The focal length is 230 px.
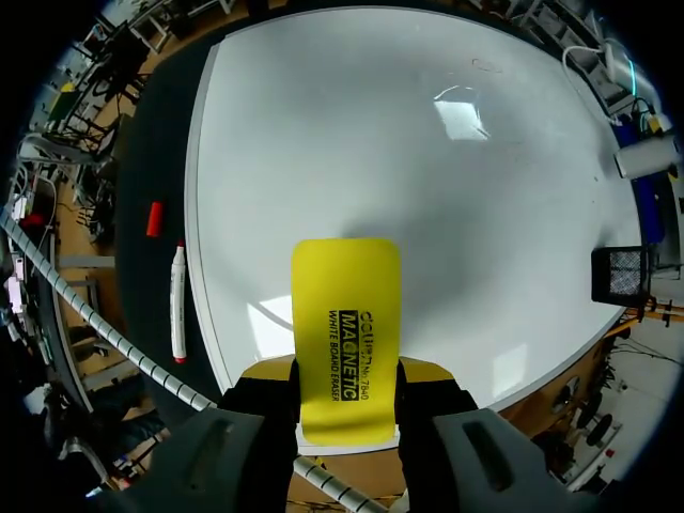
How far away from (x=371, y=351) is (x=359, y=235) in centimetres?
10.4

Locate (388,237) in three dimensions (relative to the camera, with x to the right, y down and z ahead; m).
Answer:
(0.032, -0.019, 0.174)

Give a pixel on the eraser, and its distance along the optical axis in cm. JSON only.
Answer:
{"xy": [347, 331], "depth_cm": 8.8}

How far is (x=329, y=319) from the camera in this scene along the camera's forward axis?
0.090 metres

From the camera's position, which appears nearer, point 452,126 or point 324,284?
point 324,284

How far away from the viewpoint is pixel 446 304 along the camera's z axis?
17.2cm

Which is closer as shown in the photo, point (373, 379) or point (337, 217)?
point (373, 379)

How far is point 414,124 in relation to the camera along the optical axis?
0.174 metres

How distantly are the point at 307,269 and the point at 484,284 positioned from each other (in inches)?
6.29

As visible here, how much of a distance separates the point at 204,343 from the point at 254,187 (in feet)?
0.515

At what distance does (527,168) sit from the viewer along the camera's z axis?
17.1 centimetres

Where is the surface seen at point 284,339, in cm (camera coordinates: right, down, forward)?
(-5.2, 6.4, 17.4)

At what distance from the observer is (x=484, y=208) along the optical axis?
0.172 meters

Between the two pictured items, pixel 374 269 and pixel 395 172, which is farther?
pixel 395 172

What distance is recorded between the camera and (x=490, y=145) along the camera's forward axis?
6.78 inches

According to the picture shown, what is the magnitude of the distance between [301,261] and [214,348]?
159 millimetres

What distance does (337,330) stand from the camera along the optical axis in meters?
0.089

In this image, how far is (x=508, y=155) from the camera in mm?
172
